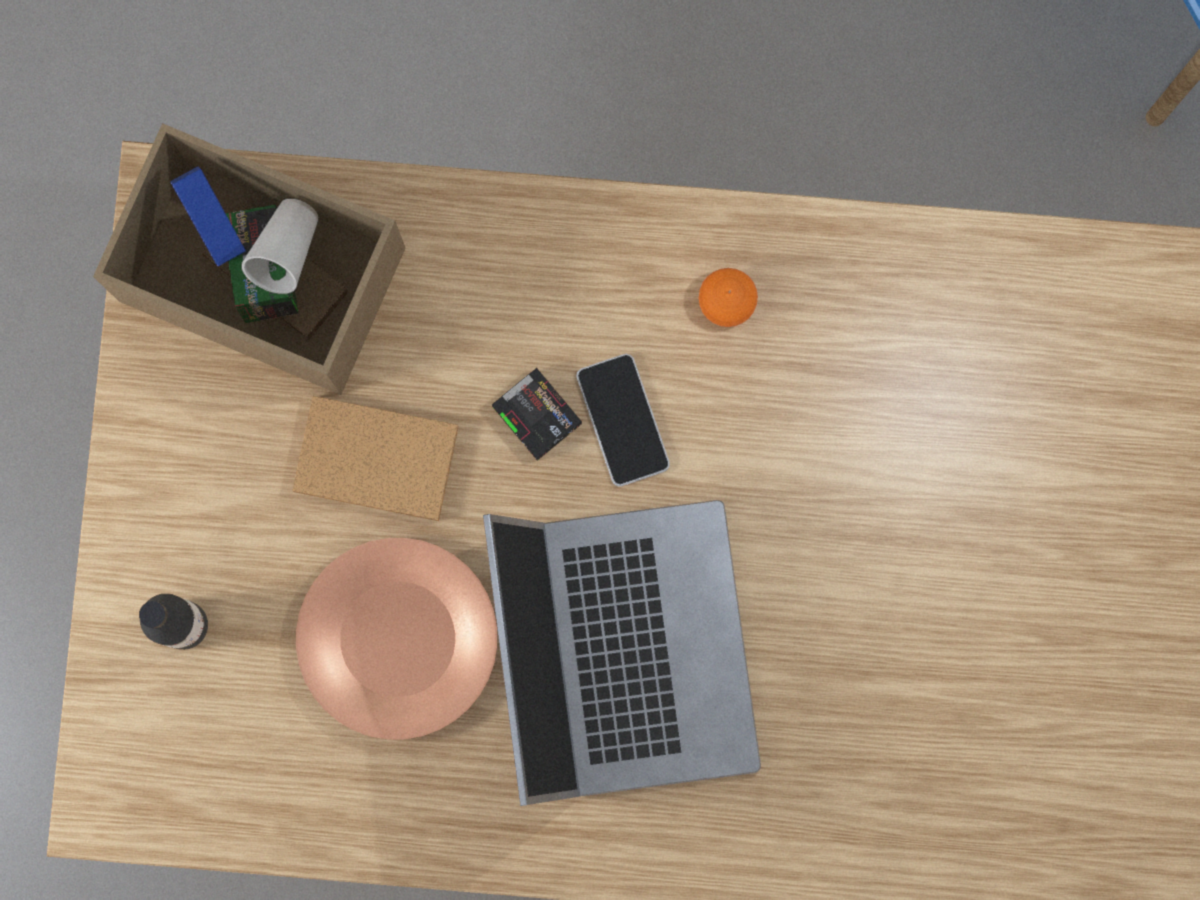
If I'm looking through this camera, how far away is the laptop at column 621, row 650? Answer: Close to 327cm.
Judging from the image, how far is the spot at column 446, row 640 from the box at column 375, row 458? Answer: Around 24cm.
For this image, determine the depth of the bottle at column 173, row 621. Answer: Maybe 311cm.
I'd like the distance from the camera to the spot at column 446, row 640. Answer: Estimated at 328cm.
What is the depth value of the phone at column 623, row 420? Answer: 331cm, roughly.
